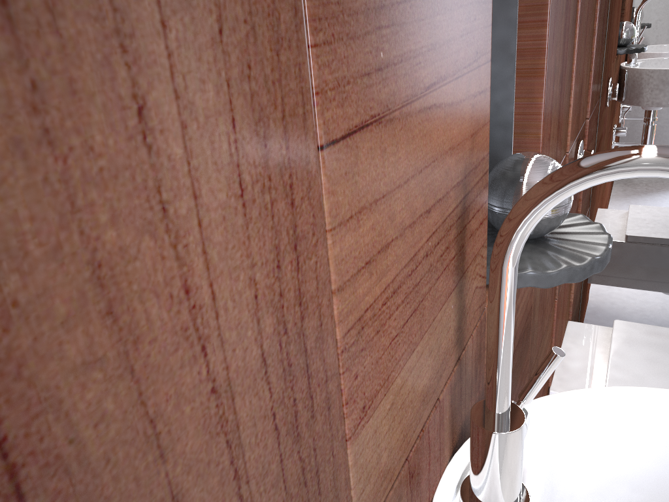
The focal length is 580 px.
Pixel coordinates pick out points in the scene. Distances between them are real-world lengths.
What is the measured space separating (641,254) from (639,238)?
5 cm

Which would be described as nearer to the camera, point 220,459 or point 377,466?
point 220,459

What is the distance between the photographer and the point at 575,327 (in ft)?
5.04

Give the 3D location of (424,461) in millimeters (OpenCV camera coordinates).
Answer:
(70, 164, 452)

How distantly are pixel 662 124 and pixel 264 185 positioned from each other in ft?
5.39

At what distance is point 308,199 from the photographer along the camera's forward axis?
245 mm

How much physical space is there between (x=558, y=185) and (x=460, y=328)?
7.6 inches

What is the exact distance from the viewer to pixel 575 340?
58.3 inches

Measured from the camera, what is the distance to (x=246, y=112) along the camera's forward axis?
7.9 inches

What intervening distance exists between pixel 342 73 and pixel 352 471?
0.21 m

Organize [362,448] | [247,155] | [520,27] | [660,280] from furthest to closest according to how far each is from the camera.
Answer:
[660,280] > [520,27] > [362,448] > [247,155]

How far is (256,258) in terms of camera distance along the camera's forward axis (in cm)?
22

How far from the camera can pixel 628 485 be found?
0.63m

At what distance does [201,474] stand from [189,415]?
3 cm

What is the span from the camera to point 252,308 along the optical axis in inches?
8.5

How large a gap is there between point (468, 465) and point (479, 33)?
369 millimetres

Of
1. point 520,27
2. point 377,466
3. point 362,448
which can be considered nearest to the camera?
point 362,448

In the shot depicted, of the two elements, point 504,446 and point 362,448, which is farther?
point 504,446

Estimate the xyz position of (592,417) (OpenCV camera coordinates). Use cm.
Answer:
(27, 17, 60)

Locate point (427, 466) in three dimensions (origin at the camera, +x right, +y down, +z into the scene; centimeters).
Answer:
(7, 17, 46)

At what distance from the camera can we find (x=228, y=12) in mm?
186

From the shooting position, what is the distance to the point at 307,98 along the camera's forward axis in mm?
236

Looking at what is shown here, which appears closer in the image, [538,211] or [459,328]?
[538,211]
